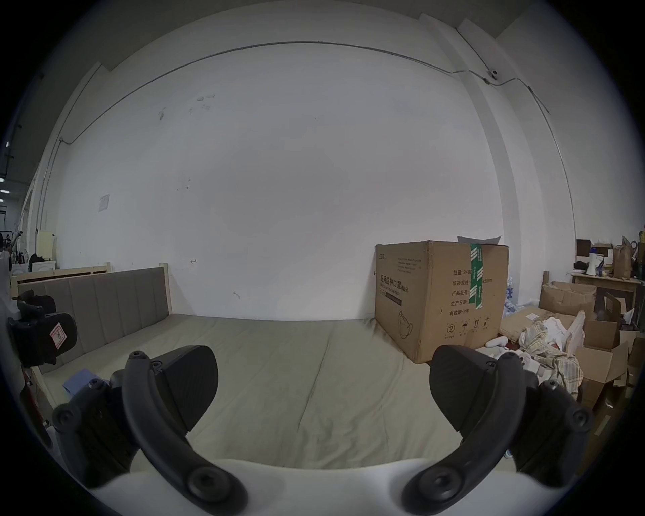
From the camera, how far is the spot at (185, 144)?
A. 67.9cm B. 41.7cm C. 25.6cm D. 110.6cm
D
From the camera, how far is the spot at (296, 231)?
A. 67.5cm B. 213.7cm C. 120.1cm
C
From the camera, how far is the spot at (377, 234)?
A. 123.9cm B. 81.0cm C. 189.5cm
A
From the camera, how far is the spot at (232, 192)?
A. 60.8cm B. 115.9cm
B
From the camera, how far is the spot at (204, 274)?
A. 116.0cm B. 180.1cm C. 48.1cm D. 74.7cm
A
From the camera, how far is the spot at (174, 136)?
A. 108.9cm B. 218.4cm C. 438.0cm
A
